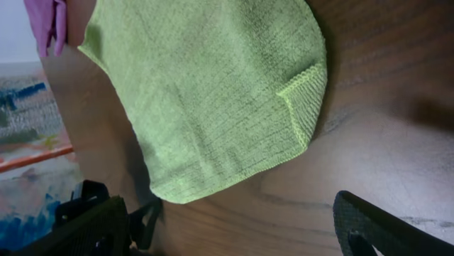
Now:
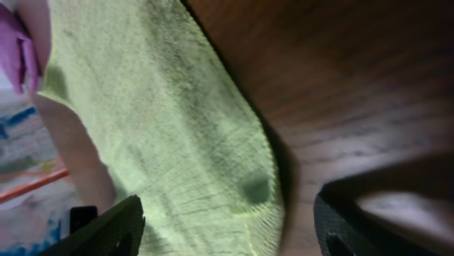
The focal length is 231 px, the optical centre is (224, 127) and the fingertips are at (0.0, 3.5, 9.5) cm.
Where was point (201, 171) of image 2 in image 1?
[247, 77]
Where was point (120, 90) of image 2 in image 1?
[169, 28]
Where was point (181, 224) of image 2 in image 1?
[211, 153]
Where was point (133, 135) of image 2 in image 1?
[174, 71]
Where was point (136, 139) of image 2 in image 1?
[177, 74]
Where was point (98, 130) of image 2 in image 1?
[131, 83]
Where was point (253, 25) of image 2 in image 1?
out of view
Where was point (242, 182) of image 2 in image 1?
[287, 72]
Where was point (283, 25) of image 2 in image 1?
out of view
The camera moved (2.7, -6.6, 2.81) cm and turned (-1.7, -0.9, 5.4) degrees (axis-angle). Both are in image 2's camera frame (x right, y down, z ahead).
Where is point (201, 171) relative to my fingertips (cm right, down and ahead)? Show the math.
In image 1: (247, 77)
Lens distortion: small
With the camera's turn undone = (247, 77) rotated by (1.7, 0.9, -5.4) degrees = (246, 68)
Parallax in y = 68 − 171 = -103 px
Pixels from centre = 68 − 127 = -59 px
Depth = (focal length × move down − pixels from centre × move ahead) ÷ parallax = (231 × (-6.6) − (-59) × 2.81) ÷ (-103) = (-1524.6 − (-165.79)) ÷ (-103) = -1358.81 ÷ (-103) = 13.2 cm
Right of the camera = (x − centre x) × depth ÷ focal length = (201 − 224) × 13.2 ÷ 231 = -1.3 cm
Down from the camera = (y − centre y) × depth ÷ focal length = (171 − 127) × 13.2 ÷ 231 = 2.5 cm
Offset = (right, down, depth) − fingertips = (-1.3, 2.5, 13.2) − (0.0, 3.5, 9.5) = (-1.3, -1.0, 3.7) cm
Would the fingertips close on that exact spot? no
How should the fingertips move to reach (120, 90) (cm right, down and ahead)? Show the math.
In image 1: (169, 28)
Lens distortion: small
With the camera's turn undone = (169, 28) rotated by (1.7, 0.9, -5.4) degrees = (163, 26)
Parallax in y = 26 − 90 = -64 px
Pixels from centre = 26 − 127 = -101 px
Depth = (focal length × move down − pixels from centre × move ahead) ÷ parallax = (231 × (-6.6) − (-101) × 2.81) ÷ (-64) = (-1524.6 − (-283.81)) ÷ (-64) = -1240.79 ÷ (-64) = 19.4 cm
Right of the camera = (x − centre x) × depth ÷ focal length = (120 − 224) × 19.4 ÷ 231 = -8.7 cm
Down from the camera = (y − centre y) × depth ÷ focal length = (90 − 127) × 19.4 ÷ 231 = -3.1 cm
Offset = (right, down, depth) − fingertips = (-8.7, -3.1, 19.4) − (0.0, 3.5, 9.5) = (-8.7, -6.6, 9.9) cm
Would the fingertips close on that exact spot? no
